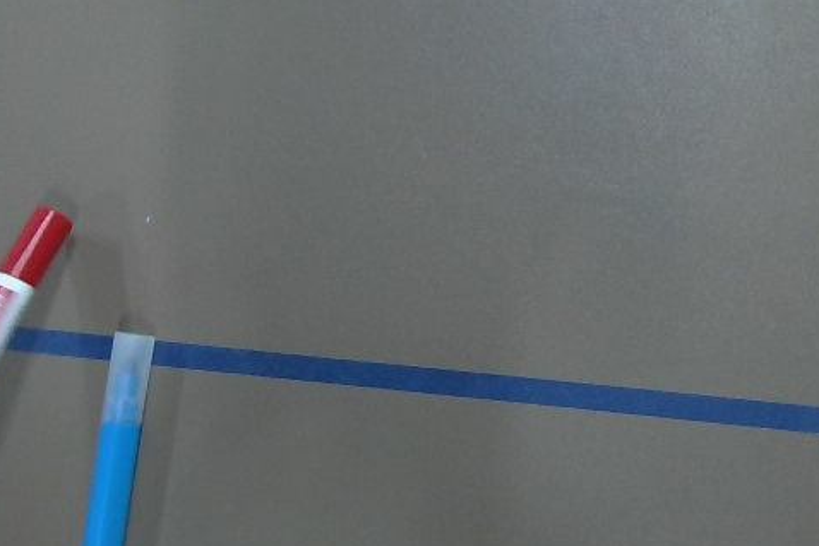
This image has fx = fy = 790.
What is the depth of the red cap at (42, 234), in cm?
29.8
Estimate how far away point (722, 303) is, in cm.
30.1
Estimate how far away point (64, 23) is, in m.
0.327
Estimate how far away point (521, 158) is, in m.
0.309
